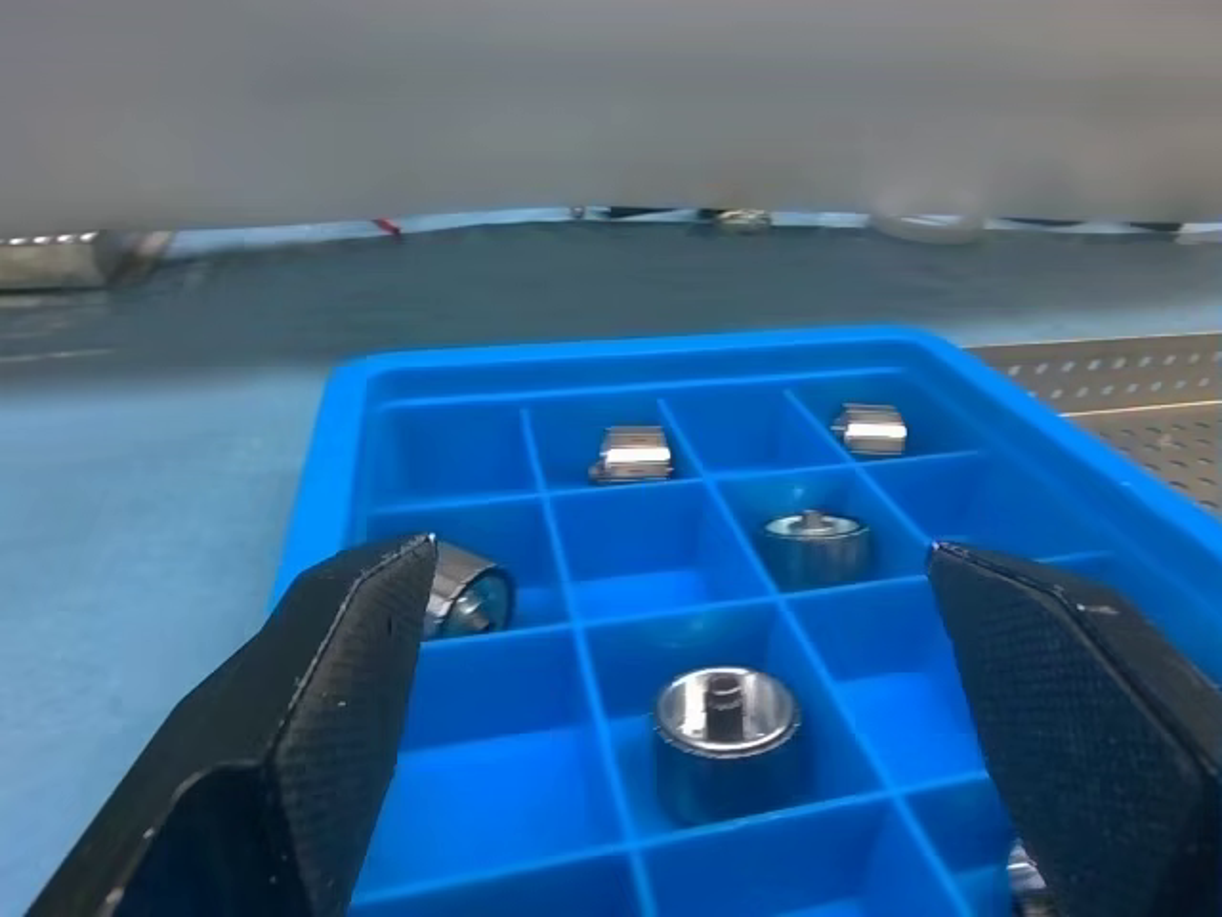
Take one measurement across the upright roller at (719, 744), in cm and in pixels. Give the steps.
Actual size ≈ 3.1 cm
Opposite edges: (657, 751), (799, 736)
Size in the image = √((799 − 657)² + (751 − 736)²) = 143 px
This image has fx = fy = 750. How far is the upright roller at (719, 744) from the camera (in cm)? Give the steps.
Distance = focal length × actual size / size in the image = 750 × 3.1 / 143 = 16.3 cm
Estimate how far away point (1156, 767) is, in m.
0.06
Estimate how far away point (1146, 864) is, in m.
0.06
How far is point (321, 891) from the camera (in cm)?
6.6
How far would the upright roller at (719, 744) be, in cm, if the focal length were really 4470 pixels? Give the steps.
Distance = focal length × actual size / size in the image = 4470 × 3.1 / 143 = 96.9 cm
